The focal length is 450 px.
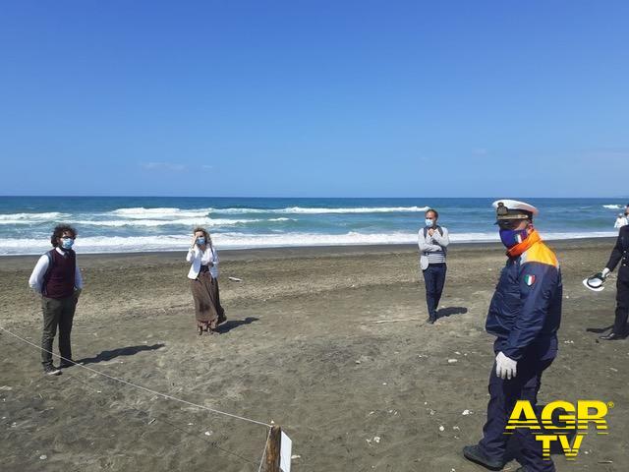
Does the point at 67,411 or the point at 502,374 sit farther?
the point at 67,411

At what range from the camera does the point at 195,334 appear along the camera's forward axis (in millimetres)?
7469

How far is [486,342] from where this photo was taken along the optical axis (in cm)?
665

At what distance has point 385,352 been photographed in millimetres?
6352

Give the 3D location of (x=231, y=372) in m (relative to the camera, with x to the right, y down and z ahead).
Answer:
(-1.07, 1.76, 5.79)

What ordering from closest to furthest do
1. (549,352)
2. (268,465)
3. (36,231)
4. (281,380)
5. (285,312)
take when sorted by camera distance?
1. (268,465)
2. (549,352)
3. (281,380)
4. (285,312)
5. (36,231)

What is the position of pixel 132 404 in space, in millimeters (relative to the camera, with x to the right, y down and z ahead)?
(-2015, 1863, 4957)

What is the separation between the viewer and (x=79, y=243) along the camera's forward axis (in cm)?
2330

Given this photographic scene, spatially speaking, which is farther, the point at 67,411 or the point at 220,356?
the point at 220,356

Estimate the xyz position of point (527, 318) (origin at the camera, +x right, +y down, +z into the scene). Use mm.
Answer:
(1417, 546, 2986)

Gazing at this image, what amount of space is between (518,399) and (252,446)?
2307 millimetres

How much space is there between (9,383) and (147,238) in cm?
2158

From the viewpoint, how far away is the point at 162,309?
30.9 feet

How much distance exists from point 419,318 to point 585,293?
15.2ft

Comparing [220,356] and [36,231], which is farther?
[36,231]

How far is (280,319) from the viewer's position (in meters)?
8.41

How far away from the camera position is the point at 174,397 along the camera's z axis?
5.09 m

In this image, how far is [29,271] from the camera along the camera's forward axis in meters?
14.1

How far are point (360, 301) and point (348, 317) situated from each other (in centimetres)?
140

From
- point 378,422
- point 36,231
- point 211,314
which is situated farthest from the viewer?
point 36,231

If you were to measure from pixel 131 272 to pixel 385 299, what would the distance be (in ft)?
27.5

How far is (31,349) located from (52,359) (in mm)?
1177

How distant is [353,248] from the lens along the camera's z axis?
21766 millimetres
